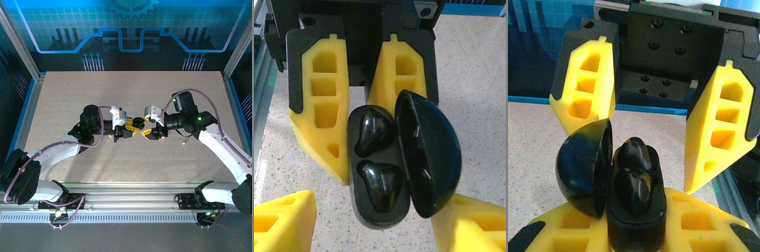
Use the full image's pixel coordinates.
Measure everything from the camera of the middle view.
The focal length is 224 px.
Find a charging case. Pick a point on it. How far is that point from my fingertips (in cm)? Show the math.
Where the fingertips would meet: at (372, 201), depth ≈ 9.3 cm
Charging case: at (380, 219), depth ≈ 7.8 cm
Forward = object depth − fingertip depth = 7.8 − 9.3 = -1.5 cm
Right of the fingertips ≈ 0.2 cm
Down from the fingertips ≈ 0.0 cm
Distance = √(forward² + right² + down²) = √((-1.5)² + 0.2² + 0.0²) = 1.5 cm
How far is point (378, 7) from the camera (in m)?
0.111
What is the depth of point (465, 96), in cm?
46.8
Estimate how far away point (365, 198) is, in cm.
7.9
